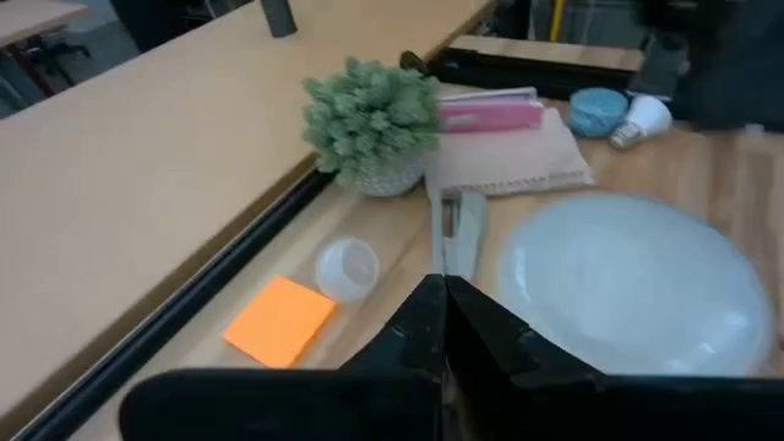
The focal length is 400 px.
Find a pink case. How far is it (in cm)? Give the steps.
Position in the image: (483, 115)
Edge pixels: (490, 99), (492, 130)
Span in the image = √((492 − 490)² + (130 − 99)²) = 31 px
Actual span ≈ 3.8 cm
Distance = focal length × actual span ÷ span in the image = 400 × 3.8 ÷ 31 = 49.0 cm
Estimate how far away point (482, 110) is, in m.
0.492
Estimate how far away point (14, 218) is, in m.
0.547
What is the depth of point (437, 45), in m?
0.758
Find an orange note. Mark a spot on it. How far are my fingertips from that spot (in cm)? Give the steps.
Where the fingertips would meet: at (432, 293), depth ≈ 11.0 cm
Orange note: at (273, 330), depth ≈ 34.5 cm
Ahead = object depth − fingertip depth = 34.5 − 11.0 = 23.5 cm
Right of the fingertips ≈ -11.6 cm
Down from the fingertips ≈ 7.3 cm
Total distance = √(ahead² + right² + down²) = √(23.5² + (-11.6)² + 7.3²) = 27.2 cm
